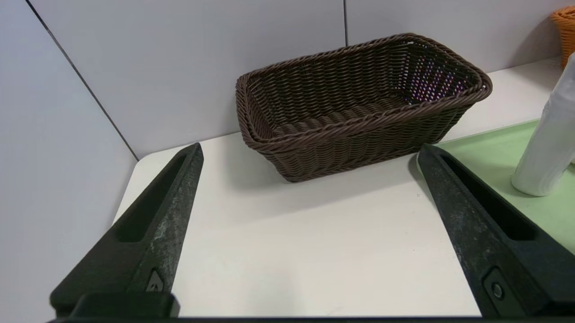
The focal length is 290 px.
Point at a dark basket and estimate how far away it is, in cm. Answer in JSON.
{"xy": [344, 106], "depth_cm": 49.6}
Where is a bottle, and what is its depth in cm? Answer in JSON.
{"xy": [550, 150], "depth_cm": 27.8}
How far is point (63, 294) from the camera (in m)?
0.060
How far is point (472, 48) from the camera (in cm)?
48.8
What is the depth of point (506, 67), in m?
0.517
